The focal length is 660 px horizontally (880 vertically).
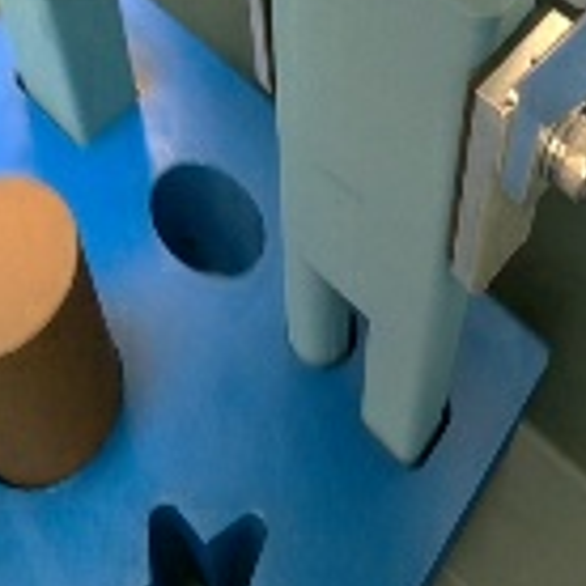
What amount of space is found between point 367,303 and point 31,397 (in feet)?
0.270

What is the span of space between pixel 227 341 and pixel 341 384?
0.122 feet

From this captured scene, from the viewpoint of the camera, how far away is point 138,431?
0.645 feet

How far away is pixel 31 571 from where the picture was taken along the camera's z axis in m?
0.180

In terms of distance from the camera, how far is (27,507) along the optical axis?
18.7cm

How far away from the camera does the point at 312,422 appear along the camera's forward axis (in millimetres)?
197

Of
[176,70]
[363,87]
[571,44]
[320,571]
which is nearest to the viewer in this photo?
[571,44]

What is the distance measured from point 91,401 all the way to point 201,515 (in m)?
0.038

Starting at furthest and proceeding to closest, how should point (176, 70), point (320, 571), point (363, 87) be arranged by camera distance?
point (176, 70) → point (320, 571) → point (363, 87)

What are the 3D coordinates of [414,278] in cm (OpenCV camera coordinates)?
(2.7, -0.3, 14.4)

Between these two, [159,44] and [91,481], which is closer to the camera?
[91,481]

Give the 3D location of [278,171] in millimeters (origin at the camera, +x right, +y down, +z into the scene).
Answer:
(-5, -33, 240)

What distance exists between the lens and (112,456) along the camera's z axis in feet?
0.635

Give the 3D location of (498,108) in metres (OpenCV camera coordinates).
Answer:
(0.034, -0.023, 0.105)

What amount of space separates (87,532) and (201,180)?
102 mm

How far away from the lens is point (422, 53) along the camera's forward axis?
11.0cm

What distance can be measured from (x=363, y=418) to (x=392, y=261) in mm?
58

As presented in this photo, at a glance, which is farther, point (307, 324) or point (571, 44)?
point (307, 324)

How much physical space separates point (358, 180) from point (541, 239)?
0.107 metres

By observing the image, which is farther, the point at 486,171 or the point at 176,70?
the point at 176,70

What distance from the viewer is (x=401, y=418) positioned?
0.178 m

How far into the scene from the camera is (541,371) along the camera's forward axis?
0.205 meters

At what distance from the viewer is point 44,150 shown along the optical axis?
0.797ft
